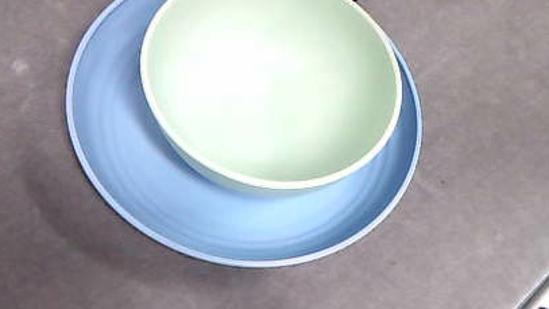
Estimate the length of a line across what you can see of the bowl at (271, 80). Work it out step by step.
Real span ≈ 14.2 cm
Opposite edges: (142, 79), (399, 79)
Span in the image = 399 - 142 = 257 px
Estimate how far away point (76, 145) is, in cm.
32.7
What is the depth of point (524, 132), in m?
0.406
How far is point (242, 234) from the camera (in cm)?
33.3
